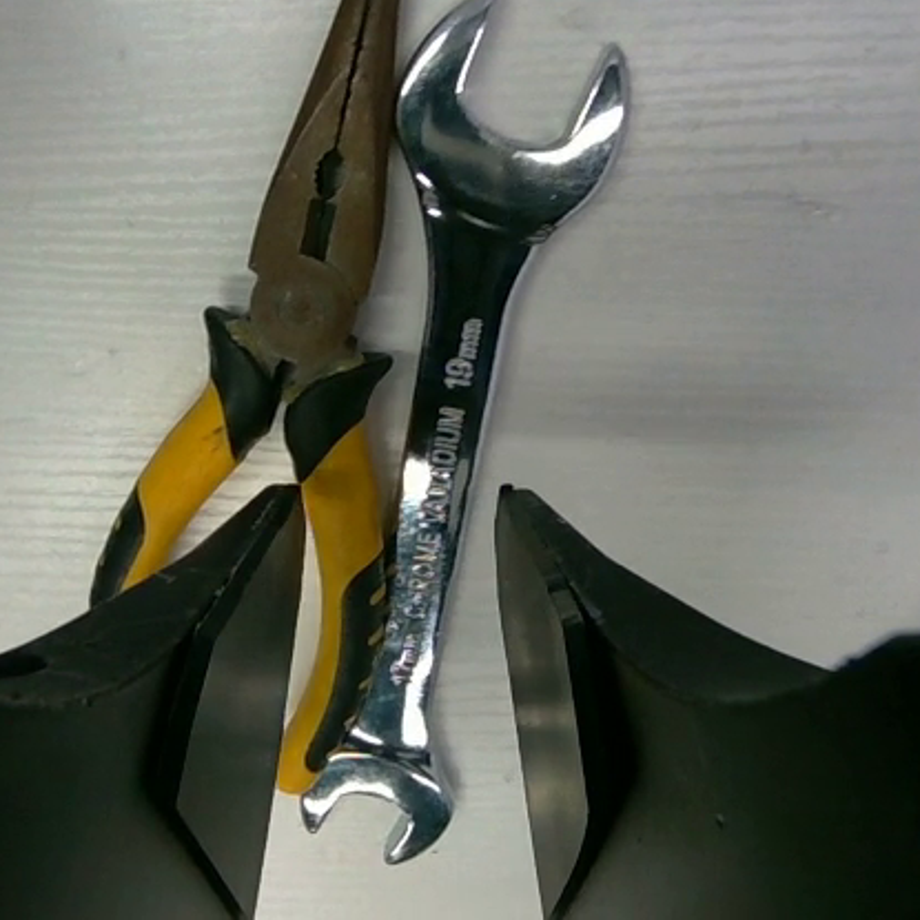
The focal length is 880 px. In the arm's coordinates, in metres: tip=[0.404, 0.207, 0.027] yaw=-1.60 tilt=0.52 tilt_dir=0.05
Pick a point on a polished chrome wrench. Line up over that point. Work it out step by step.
Polished chrome wrench: at (460, 335)
Going straight down, the gripper lands at: (402, 463)
Error right in the picture ≈ 0.011 m
Error up in the picture ≈ 0.025 m
Picture right, in the arm's axes = (cos(yaw), sin(yaw)) = (cos(-1.60), sin(-1.60)) = (-0.029, -1.000)
Picture up, in the arm's axes = (-sin(yaw), cos(yaw)) = (1.000, -0.029)
Move = error right * picture right + error up * picture up = 0.011 * (-0.029, -1.000) + 0.025 * (1.000, -0.029) = (0.025, -0.012) m
Goal = tip + move = (0.404, 0.207) + (0.025, -0.012) = (0.429, 0.195) m
Length of the move = sqrt(0.025^2 + (-0.012)^2) = 0.028 m
Lined up to begin with (within 0.02 m)? 0.028 >= 0.02, so no
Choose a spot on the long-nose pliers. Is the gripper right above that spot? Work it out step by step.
Long-nose pliers: at (315, 256)
Going straight down, the gripper lands at: (402, 463)
Error right in the picture ≈ -0.013 m
Error up in the picture ≈ 0.041 m
Picture right, in the arm's axes = (cos(yaw), sin(yaw)) = (cos(-1.60), sin(-1.60)) = (-0.029, -1.000)
Picture up, in the arm's axes = (-sin(yaw), cos(yaw)) = (1.000, -0.029)
Move = error right * picture right + error up * picture up = -0.013 * (-0.029, -1.000) + 0.041 * (1.000, -0.029) = (0.041, 0.012) m
Goal = tip + move = (0.404, 0.207) + (0.041, 0.012) = (0.445, 0.219) m
Length of the move = sqrt(0.041^2 + 0.012^2) = 0.043 m
Lined up (within 0.02 m)? 0.043 >= 0.02, so no
